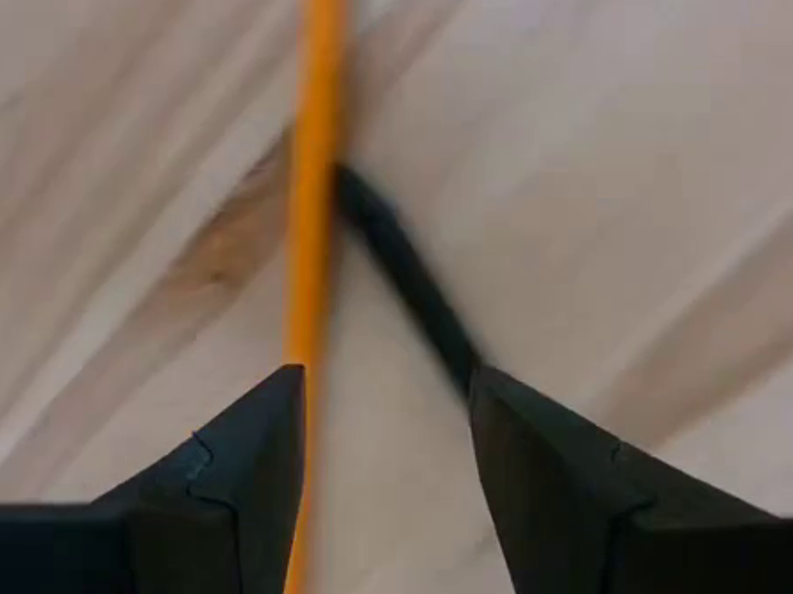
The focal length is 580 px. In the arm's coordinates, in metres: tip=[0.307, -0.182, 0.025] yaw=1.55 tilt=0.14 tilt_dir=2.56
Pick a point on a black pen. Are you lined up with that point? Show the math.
Black pen: at (413, 291)
Where the gripper would land: (379, 354)
Gap right in the image ≈ 0.007 m
Gap up in the image ≈ 0.015 m
Image right, in the arm's axes = (cos(yaw), sin(yaw)) = (cos(1.55), sin(1.55)) = (0.021, 1.000)
Image up, in the arm's axes = (-sin(yaw), cos(yaw)) = (-1.000, 0.021)
Move = gap right · image right + gap up · image up = 0.007 · (0.021, 1.000) + 0.015 · (-1.000, 0.021) = (-0.015, 0.007) m
Target = tip + move = (0.307, -0.182) + (-0.015, 0.007) = (0.292, -0.175) m
Distance to move = √((-0.015)² + 0.007²) = 0.017 m
Lined up (within 0.02 m)? 0.017 < 0.02, so yes
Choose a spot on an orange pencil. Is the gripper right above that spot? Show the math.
Orange pencil: at (311, 238)
Where the gripper would land: (379, 354)
Gap right in the image ≈ -0.016 m
Gap up in the image ≈ 0.028 m
Image right, in the arm's axes = (cos(yaw), sin(yaw)) = (cos(1.55), sin(1.55)) = (0.021, 1.000)
Image up, in the arm's axes = (-sin(yaw), cos(yaw)) = (-1.000, 0.021)
Move = gap right · image right + gap up · image up = -0.016 · (0.021, 1.000) + 0.028 · (-1.000, 0.021) = (-0.028, -0.015) m
Target = tip + move = (0.307, -0.182) + (-0.028, -0.015) = (0.279, -0.197) m
Distance to move = √((-0.028)² + (-0.015)²) = 0.032 m
Lined up (within 0.02 m)? 0.032 ≥ 0.02, so no
